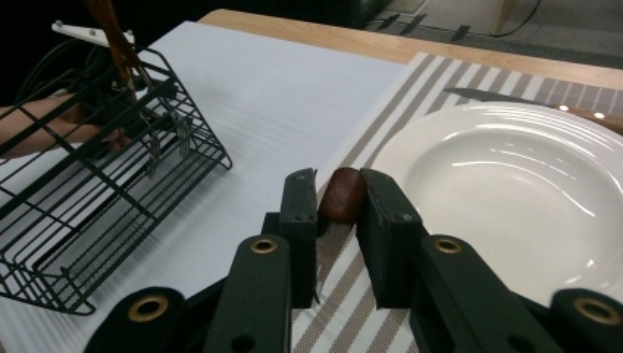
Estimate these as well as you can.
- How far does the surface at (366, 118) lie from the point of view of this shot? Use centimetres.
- about 36.9 cm
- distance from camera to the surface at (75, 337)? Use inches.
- about 11.0 in
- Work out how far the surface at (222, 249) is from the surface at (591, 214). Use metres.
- about 0.306 m
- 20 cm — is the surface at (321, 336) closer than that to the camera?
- no
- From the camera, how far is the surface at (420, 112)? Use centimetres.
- about 35.7 cm
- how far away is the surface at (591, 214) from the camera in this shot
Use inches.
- about 9.5 in
